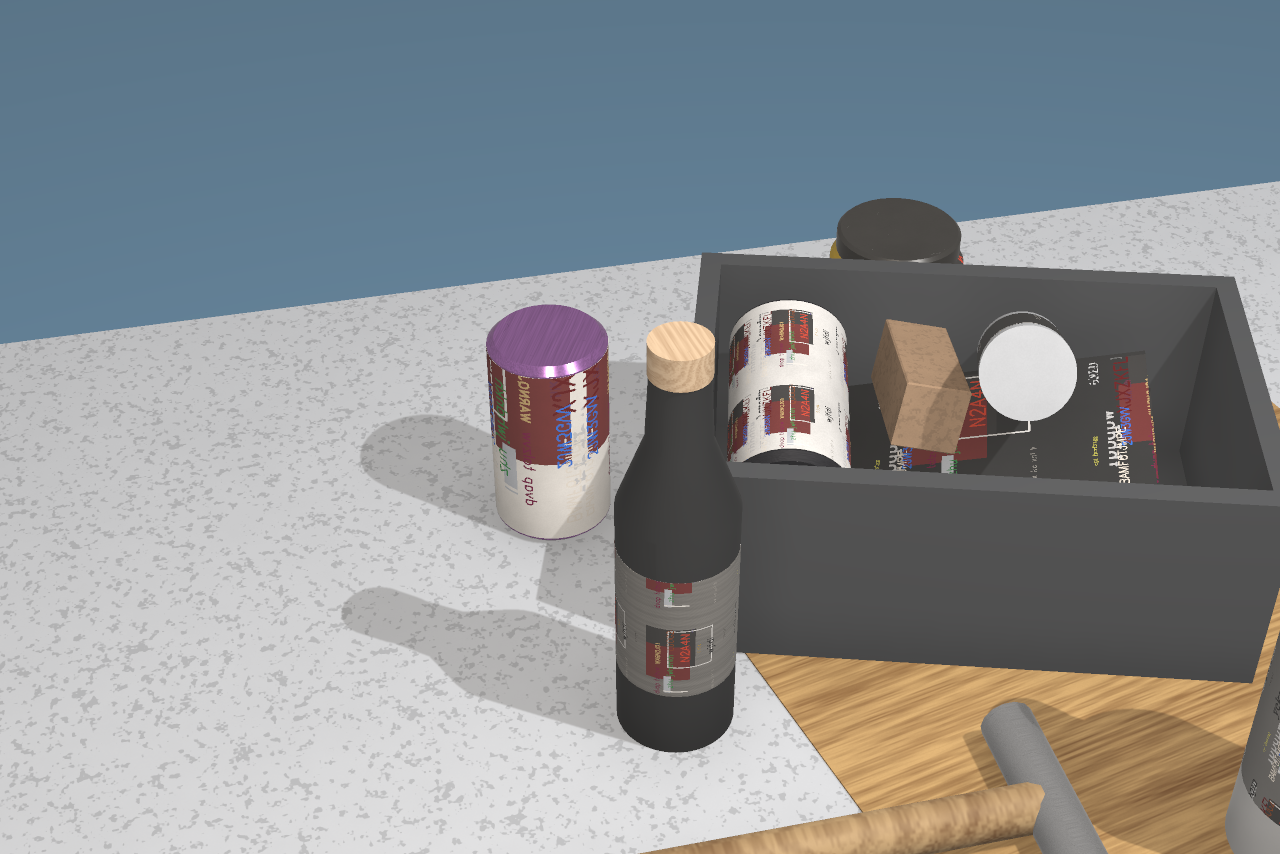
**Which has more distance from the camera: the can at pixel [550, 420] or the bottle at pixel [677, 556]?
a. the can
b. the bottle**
a

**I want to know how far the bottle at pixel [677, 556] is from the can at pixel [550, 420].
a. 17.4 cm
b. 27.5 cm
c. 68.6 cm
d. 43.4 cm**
a

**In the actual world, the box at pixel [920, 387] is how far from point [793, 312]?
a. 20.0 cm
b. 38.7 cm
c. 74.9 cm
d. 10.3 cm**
d

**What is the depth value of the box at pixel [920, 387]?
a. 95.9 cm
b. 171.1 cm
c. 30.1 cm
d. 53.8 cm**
a

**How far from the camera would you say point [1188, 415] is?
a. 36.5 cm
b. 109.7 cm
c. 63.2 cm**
b

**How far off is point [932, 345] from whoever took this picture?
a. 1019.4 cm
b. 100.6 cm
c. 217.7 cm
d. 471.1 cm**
b

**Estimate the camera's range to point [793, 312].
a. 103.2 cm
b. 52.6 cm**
a

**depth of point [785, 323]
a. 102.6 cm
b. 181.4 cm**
a

